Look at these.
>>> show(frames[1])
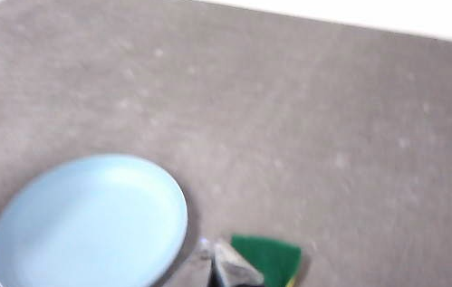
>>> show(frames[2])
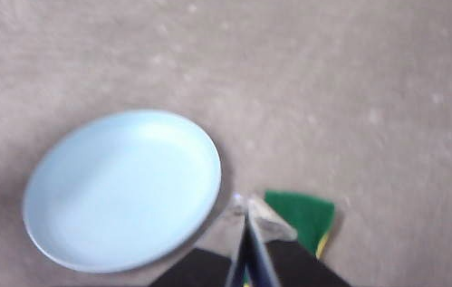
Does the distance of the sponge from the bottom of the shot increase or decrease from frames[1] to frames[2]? increase
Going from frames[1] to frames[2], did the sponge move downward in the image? no
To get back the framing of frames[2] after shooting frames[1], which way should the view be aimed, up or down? down
